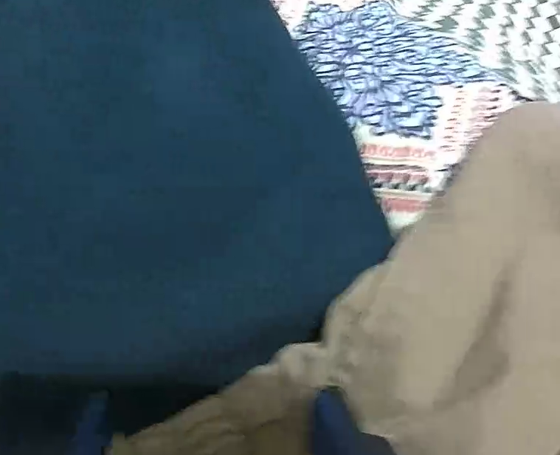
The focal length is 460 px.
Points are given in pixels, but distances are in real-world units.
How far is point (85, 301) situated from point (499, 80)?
0.666 feet

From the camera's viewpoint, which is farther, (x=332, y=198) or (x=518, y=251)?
(x=332, y=198)

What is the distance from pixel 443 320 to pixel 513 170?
0.198ft

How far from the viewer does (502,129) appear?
0.149m

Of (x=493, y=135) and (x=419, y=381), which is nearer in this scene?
(x=419, y=381)

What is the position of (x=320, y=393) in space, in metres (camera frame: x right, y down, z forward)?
(0.010, 0.037, 0.097)

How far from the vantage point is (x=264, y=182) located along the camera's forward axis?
151 millimetres

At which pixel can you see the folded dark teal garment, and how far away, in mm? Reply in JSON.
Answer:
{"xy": [90, 163], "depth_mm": 135}

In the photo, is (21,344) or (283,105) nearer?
(21,344)

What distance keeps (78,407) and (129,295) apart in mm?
35

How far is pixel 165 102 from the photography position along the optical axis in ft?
0.508

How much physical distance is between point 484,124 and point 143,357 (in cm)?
15.7

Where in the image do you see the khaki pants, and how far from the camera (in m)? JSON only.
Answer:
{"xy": [540, 311], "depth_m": 0.108}

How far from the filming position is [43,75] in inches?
5.54

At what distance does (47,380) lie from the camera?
0.352ft

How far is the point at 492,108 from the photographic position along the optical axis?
17.6 cm

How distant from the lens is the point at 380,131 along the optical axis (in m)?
0.190

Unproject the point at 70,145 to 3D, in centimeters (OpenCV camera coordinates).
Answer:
(-6.7, -2.8, 13.5)

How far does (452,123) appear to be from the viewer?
178mm
